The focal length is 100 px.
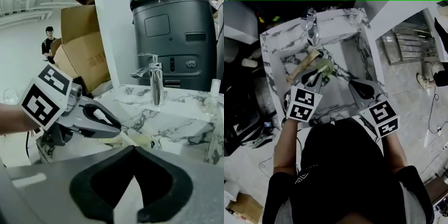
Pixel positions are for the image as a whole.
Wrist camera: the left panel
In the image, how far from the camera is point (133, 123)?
1.372 ft

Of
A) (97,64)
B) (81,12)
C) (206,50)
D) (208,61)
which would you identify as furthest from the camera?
(97,64)

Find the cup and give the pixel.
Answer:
(140, 141)

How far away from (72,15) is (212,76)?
99.2 cm

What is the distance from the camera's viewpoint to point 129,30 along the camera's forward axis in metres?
0.695

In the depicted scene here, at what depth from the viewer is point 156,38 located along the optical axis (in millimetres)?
457

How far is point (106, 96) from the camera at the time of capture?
420mm

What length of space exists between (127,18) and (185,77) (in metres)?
0.712

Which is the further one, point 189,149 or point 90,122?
point 189,149

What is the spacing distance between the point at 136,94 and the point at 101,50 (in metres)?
0.674

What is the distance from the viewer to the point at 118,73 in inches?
30.00

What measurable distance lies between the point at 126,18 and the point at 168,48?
0.514m

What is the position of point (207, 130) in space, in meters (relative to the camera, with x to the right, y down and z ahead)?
(0.263, 0.062, 0.202)

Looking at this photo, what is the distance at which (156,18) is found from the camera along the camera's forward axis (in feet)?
1.260

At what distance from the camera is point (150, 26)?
43.2 cm

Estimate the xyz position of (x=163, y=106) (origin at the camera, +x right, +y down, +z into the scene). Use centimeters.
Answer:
(17.2, -1.6, 30.7)

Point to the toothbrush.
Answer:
(127, 138)

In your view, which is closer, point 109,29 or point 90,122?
point 90,122

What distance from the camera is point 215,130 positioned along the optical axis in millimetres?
176
